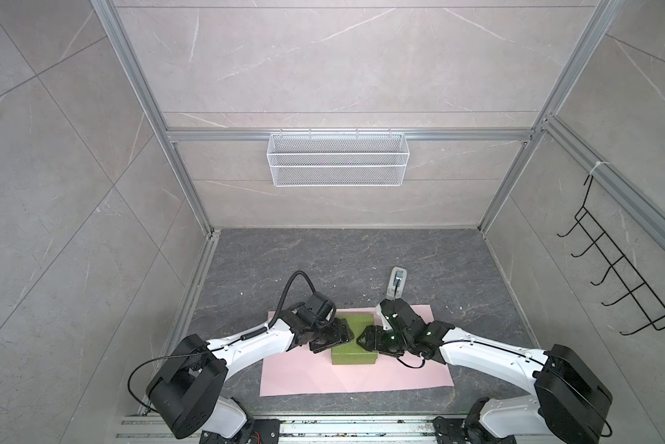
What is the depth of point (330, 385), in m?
0.836
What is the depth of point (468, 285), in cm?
105.6
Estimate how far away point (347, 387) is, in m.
0.829
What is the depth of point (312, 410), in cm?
79.3
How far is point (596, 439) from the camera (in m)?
0.412
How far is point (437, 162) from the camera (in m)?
1.031
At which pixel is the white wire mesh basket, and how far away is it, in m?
(302, 163), 0.955 m
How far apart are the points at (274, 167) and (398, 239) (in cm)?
58.0
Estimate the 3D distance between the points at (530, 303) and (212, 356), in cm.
102.4
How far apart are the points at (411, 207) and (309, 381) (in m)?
0.769
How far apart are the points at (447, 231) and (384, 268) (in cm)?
35.1
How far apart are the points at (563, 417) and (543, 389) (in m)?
0.051
